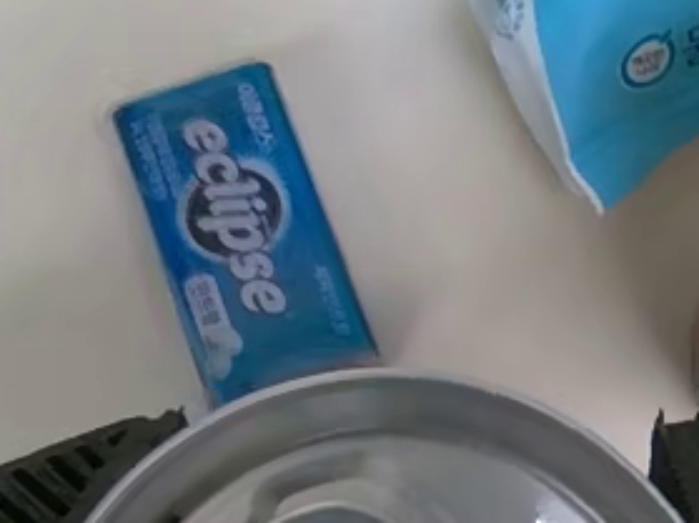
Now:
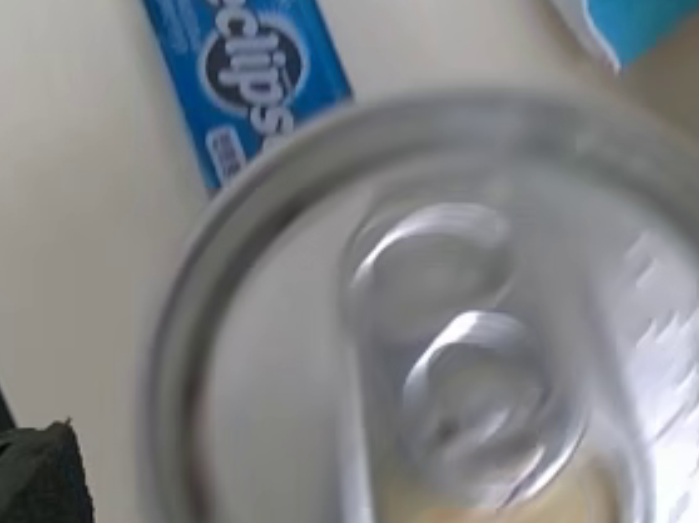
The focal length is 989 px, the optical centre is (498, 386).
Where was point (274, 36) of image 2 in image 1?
[254, 181]
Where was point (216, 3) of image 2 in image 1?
[197, 149]
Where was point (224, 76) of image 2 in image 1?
[203, 222]
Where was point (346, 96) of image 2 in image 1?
[327, 240]
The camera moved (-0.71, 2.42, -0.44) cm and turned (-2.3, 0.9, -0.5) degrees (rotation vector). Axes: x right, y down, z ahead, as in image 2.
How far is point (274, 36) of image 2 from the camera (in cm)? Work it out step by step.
Match in image 1: (254, 181)
Lens distortion: small
Without the rotation = (254, 181) rotated by (2.3, -0.9, 0.5) degrees = (237, 136)
Shift in y = 136 - 36 = 100 px
Pixels from centre = 136 - 386 = -250 px
Depth = (focal length * move down - pixels from centre * move ahead) / shift = (989 * 2.42 - (-250) * (-0.44)) / 100 = (2393.38 - 110) / 100 = 2283.38 / 100 = 22.8 cm
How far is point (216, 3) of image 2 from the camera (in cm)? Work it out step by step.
Match in image 1: (197, 149)
Lens distortion: small
Without the rotation = (197, 149) rotated by (2.3, -0.9, 0.5) degrees = (179, 103)
Shift in y = 103 - 3 = 100 px
Pixels from centre = 103 - 386 = -283 px
Depth = (focal length * move down - pixels from centre * move ahead) / shift = (989 * 2.42 - (-283) * (-0.44)) / 100 = (2393.38 - 124.52) / 100 = 2268.86 / 100 = 22.7 cm
